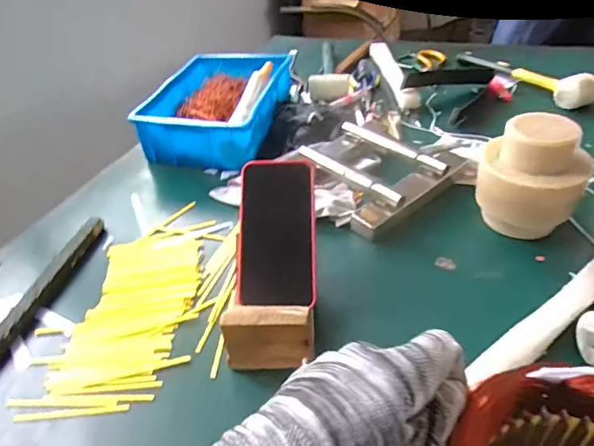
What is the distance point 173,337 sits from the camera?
488 millimetres

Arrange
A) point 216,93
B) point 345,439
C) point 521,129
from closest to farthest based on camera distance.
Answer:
1. point 345,439
2. point 521,129
3. point 216,93

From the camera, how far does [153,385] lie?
0.443 metres

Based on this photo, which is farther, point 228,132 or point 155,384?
point 228,132

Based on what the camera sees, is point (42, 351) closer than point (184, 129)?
Yes

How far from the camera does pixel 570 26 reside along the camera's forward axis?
151.9 centimetres

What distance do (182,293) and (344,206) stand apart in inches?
9.23

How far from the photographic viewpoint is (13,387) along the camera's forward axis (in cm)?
44.5

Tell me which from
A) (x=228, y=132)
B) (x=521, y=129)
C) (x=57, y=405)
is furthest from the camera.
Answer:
(x=228, y=132)

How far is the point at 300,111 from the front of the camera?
774 mm

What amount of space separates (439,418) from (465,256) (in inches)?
15.39

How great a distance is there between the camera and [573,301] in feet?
1.558

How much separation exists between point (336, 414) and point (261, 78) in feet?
2.369

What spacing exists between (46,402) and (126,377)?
7.6 centimetres

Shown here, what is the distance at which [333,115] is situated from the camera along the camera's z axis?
77.9 cm

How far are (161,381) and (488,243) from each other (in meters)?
0.406

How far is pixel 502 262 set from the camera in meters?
0.555

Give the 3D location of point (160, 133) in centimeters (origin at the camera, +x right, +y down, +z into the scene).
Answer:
(-21.3, -14.0, 72.2)

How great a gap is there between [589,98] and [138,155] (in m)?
0.760

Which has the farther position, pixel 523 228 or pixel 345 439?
pixel 523 228

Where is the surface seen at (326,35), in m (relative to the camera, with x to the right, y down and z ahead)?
(0.111, -0.715, 1.806)

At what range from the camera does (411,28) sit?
2128 millimetres

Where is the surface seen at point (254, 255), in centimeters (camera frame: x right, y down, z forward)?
(-4.6, 3.5, 50.3)
